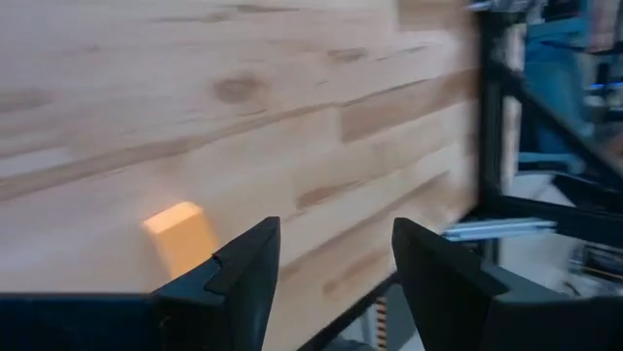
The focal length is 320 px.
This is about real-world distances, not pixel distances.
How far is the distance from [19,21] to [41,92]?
0.032 meters

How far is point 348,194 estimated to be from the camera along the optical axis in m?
0.324

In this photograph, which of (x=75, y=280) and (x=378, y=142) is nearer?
(x=75, y=280)

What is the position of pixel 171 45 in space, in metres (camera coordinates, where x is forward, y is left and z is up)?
(0.196, 0.089, 0.083)

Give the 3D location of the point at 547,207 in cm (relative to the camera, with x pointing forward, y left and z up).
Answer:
(47.3, -35.4, -4.3)

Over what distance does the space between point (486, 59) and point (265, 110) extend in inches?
15.28

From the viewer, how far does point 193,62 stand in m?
0.206

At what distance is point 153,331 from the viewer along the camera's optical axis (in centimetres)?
3.5

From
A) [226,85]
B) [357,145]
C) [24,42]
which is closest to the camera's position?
[24,42]

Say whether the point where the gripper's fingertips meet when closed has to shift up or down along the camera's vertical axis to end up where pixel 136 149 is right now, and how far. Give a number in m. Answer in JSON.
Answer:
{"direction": "up", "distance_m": 0.037}

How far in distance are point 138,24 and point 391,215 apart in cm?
30.8

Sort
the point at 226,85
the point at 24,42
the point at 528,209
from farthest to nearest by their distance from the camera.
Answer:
the point at 528,209
the point at 226,85
the point at 24,42

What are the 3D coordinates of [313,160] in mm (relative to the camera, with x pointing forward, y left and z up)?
(287, 0, 16)

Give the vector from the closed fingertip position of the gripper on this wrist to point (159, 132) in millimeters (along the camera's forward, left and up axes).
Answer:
(89, 108, 48)

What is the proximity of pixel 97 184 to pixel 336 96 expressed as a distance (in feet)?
0.657

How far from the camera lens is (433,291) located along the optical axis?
0.263 feet

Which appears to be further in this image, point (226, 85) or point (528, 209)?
point (528, 209)

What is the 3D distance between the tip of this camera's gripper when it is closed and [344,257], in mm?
233

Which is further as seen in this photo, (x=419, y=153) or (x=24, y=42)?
(x=419, y=153)

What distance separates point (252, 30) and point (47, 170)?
15.5cm

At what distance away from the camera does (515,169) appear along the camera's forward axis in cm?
57.7

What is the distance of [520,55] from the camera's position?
1.538ft

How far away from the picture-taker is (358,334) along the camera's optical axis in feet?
1.214

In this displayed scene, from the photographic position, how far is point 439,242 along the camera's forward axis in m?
0.086

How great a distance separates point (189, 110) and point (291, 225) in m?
0.129

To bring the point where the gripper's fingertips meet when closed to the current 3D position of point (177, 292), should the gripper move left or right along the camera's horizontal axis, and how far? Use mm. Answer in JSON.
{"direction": "left", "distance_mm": 35}

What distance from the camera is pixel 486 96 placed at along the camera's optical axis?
48.2 centimetres
